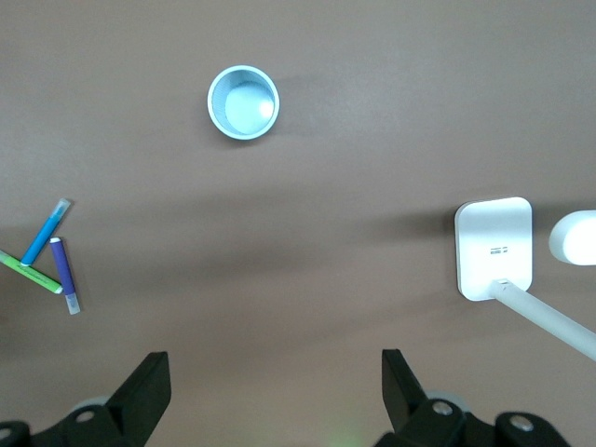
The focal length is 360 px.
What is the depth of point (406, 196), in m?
0.581
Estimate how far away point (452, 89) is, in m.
0.547
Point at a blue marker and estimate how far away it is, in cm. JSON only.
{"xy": [44, 235], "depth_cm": 57.2}
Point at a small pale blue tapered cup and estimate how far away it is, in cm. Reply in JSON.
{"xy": [243, 98], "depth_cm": 54.1}
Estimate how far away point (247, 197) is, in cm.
57.8
